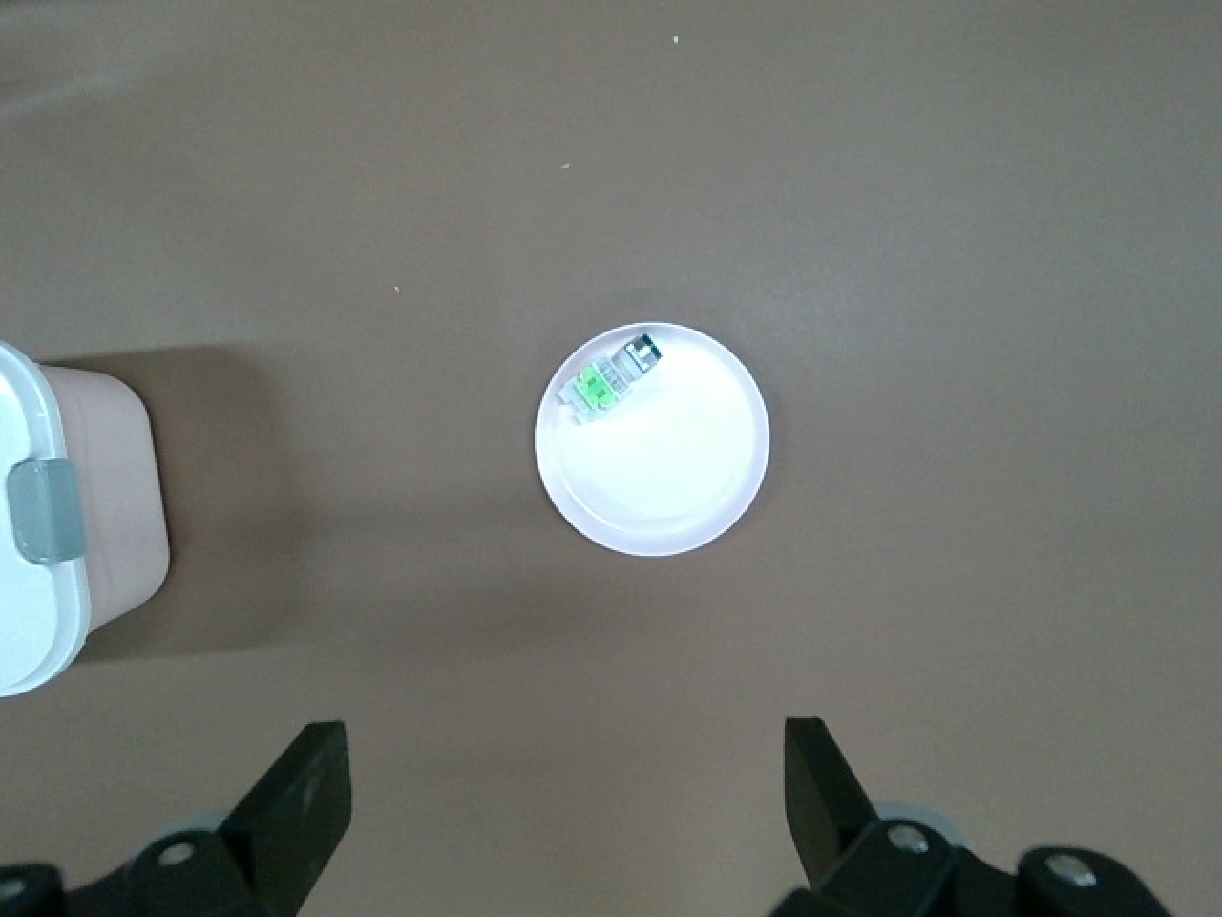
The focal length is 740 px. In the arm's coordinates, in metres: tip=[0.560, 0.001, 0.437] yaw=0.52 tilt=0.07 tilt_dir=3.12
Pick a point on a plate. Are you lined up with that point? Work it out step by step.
Plate: at (652, 478)
Spot straight below the gripper: (629, 491)
Error right in the picture ≈ 0.019 m
Error up in the picture ≈ 0.011 m
Picture right, in the arm's axes = (cos(yaw), sin(yaw)) = (cos(0.52), sin(0.52)) = (0.868, 0.497)
Picture up, in the arm's axes = (-sin(yaw), cos(yaw)) = (-0.497, 0.868)
Move = error right × picture right + error up × picture up = 0.019 × (0.868, 0.497) + 0.011 × (-0.497, 0.868) = (0.011, 0.019) m
Target = tip + move = (0.560, 0.001) + (0.011, 0.019) = (0.571, 0.020) m
Distance to move = √(0.011² + 0.019²) = 0.022 m
Lined up (within 0.02 m)? 0.022 ≥ 0.02, so no
